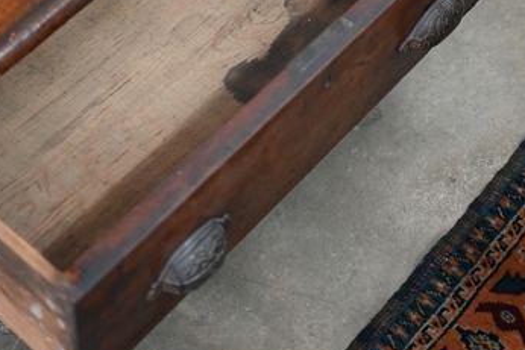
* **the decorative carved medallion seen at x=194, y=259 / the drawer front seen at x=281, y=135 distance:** 0.12 m
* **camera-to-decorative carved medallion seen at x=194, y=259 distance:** 1.37 m
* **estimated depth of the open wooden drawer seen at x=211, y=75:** 1.56 m
